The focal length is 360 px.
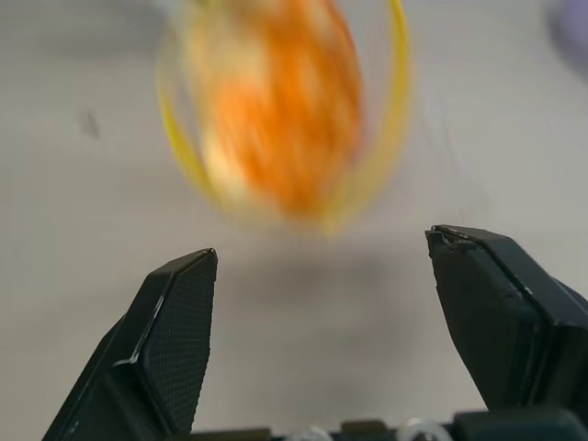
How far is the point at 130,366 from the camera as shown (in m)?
0.059

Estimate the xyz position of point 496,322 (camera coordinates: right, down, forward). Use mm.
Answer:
(38, 18, 66)

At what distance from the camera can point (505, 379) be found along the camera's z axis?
6.5 centimetres

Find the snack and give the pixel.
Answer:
[280,111]

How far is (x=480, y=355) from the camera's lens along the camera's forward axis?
0.072 m

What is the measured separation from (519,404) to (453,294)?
0.025 meters

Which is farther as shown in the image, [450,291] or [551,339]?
[450,291]

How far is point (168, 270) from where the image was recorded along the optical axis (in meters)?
0.080

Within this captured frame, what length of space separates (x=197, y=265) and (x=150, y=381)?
0.103ft

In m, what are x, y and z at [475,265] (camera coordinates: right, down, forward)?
(0.037, 0.009, 0.072)

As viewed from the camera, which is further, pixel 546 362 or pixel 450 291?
pixel 450 291

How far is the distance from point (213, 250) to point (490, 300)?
72 millimetres

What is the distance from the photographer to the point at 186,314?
0.078m

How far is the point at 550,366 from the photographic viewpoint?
59 millimetres

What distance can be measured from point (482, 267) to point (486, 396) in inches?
0.99

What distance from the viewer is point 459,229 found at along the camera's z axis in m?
0.090

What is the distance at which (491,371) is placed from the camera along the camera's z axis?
0.069 m
